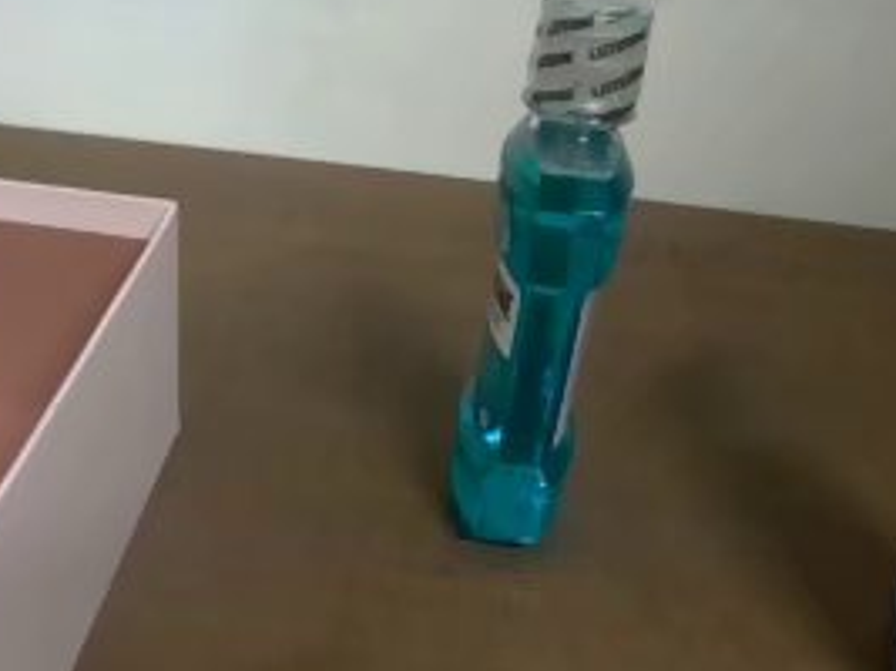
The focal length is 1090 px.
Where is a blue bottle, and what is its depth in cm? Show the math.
Pixel: (562, 162)
Edge pixels: (498, 257), (608, 276)
Size in the image = √((608 − 498)² + (276 − 257)²) = 112 px
Real size ≈ 3.2 cm
Depth = focal length × real size ÷ size in the image = 1090 × 3.2 ÷ 112 = 31.1 cm
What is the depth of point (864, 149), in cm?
59.8
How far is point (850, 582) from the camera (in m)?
0.361
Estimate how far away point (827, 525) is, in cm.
38.6
